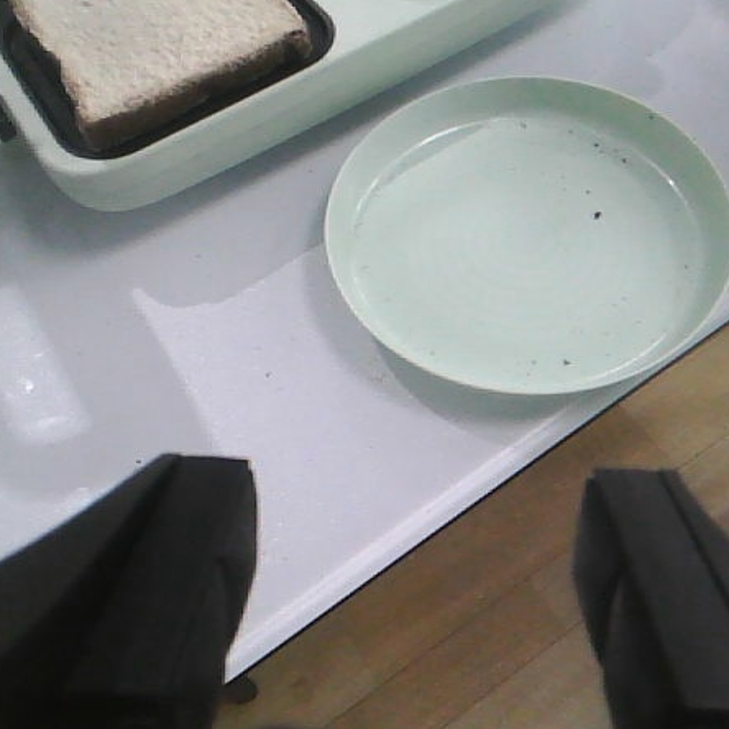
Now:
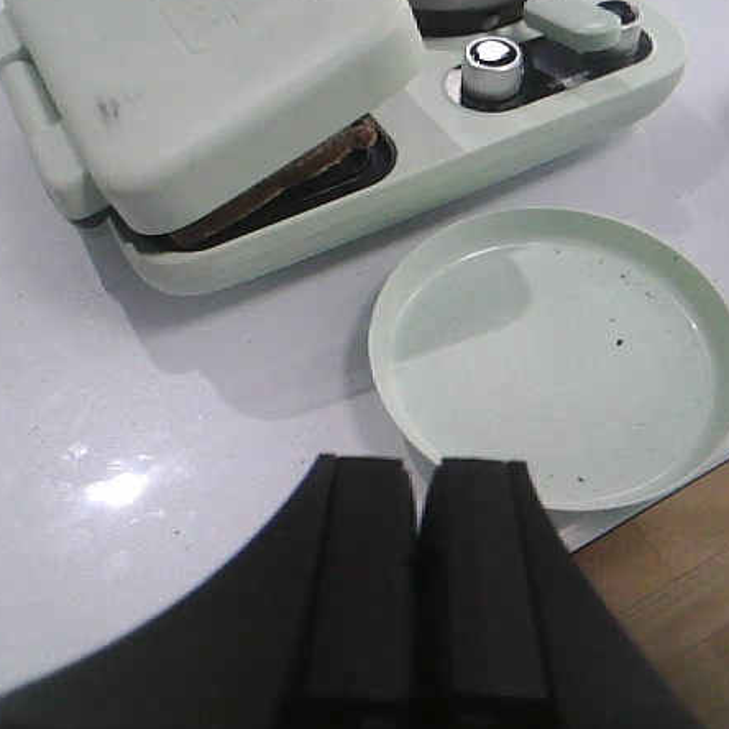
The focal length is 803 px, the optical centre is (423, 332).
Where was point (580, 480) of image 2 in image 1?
[565, 363]
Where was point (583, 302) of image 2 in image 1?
[555, 177]
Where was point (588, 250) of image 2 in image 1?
[556, 120]
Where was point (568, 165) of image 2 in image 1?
[529, 31]
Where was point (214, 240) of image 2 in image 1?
[136, 144]
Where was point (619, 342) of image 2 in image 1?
[597, 214]
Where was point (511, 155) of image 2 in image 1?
[463, 20]
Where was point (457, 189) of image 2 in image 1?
[407, 65]
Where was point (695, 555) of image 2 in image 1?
[694, 443]
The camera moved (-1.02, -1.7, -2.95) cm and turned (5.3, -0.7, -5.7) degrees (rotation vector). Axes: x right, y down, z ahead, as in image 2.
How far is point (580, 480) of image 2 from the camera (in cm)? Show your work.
In image 1: (565, 363)
Lens distortion: small
Without the rotation = (565, 363) rotated by (-5.3, 0.7, 5.7) degrees = (569, 453)
Disparity in y = 453 - 480 = -27 px
Pixels from centre = 453 - 332 = 121 px
Depth = (focal length · move down - pixels from centre · move ahead) / disparity = (803 · (-1.7) - 121 · (-2.95)) / (-27) = (-1365.1 - (-356.95)) / (-27) = -1008.15 / (-27) = 37.3 cm
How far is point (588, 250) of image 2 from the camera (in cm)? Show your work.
In image 1: (556, 120)
Lens distortion: small
Without the rotation = (556, 120) rotated by (-5.3, 0.7, 5.7) degrees = (580, 212)
Disparity in y = 212 - 250 = -38 px
Pixels from centre = 212 - 332 = -120 px
Depth = (focal length · move down - pixels from centre · move ahead) / disparity = (803 · (-1.7) - (-120) · (-2.95)) / (-38) = (-1365.1 - 354) / (-38) = -1719.1 / (-38) = 45.2 cm
